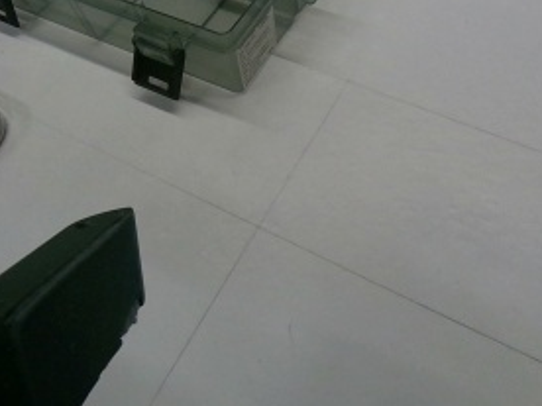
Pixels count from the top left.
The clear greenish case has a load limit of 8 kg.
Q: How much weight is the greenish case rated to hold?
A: 8 kg.
Q: distance camera the surface at (116, 179)
Answer in inches. No need to be exact. Tell me briefly.
A: Depth: 8 inches.
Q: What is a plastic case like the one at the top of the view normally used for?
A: It is normally used for storing and carrying small items.
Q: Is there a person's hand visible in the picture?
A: No, there is no hand in view.
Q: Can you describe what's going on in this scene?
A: A pale surface marked with thin crossing lines fills most of the view. A see-through greenish plastic case with dark latches sits at the top, and a dark gripper finger reaches in from the lower left. A sliver of something grey is just visible at the left edge.
